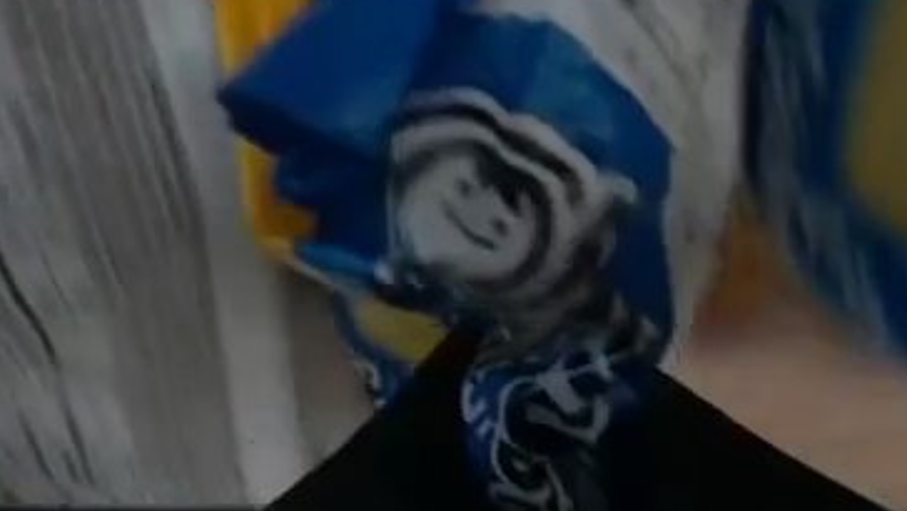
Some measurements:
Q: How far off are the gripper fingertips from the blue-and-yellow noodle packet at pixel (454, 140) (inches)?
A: That's about 1.5in.
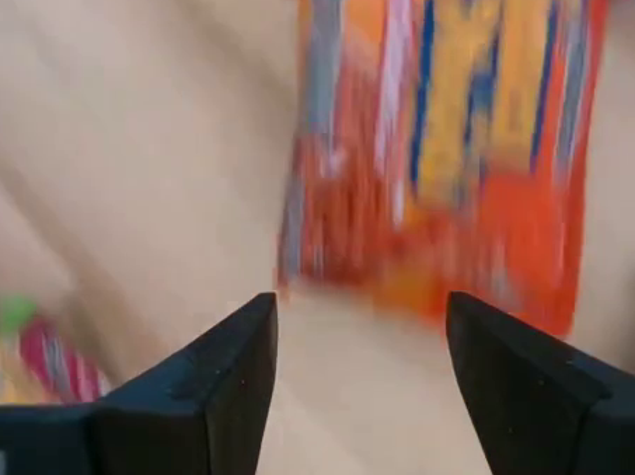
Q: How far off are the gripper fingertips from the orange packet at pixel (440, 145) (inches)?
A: That's about 2.9in.
